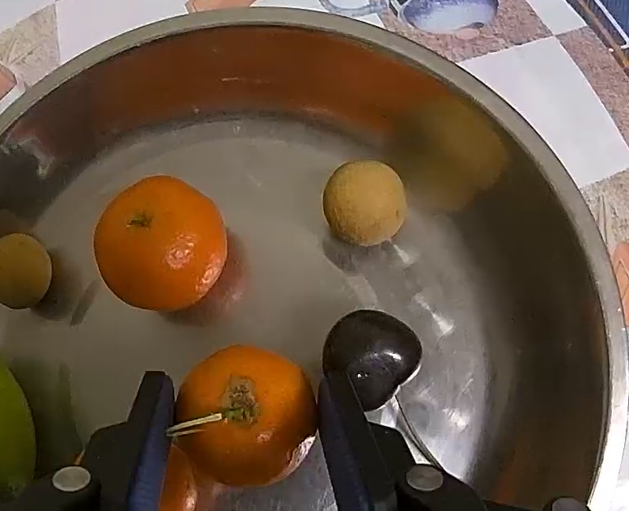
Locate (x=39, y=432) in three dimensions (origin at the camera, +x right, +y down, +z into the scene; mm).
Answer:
(-96, 64, 149)

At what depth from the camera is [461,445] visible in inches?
5.42

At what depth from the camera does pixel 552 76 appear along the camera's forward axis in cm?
16.9

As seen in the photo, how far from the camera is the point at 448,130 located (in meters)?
0.144

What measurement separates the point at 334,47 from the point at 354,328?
0.087m

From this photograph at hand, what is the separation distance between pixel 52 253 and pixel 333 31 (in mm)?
127

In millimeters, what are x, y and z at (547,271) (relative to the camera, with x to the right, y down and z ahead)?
(67, 4, 130)

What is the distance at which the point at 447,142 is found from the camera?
5.75 inches

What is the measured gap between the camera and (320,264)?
15.8cm

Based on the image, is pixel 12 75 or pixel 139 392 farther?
pixel 12 75

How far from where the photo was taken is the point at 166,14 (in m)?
0.193

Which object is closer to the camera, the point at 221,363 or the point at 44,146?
the point at 221,363

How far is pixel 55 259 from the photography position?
165mm

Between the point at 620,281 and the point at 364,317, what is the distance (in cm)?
9.3

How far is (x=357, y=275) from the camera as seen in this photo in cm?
15.6

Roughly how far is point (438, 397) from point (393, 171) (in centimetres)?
6.9

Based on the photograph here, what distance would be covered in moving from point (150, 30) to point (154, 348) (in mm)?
110

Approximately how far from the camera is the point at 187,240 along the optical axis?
5.21 inches

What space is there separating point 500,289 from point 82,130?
6.01 inches

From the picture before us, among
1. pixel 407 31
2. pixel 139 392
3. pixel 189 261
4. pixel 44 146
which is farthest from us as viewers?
pixel 407 31

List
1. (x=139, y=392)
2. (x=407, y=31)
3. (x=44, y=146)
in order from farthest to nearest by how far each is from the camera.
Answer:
(x=407, y=31) → (x=44, y=146) → (x=139, y=392)

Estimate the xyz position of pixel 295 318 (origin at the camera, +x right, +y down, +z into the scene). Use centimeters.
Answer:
(-0.6, 2.0, 15.4)

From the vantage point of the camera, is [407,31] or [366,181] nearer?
[366,181]
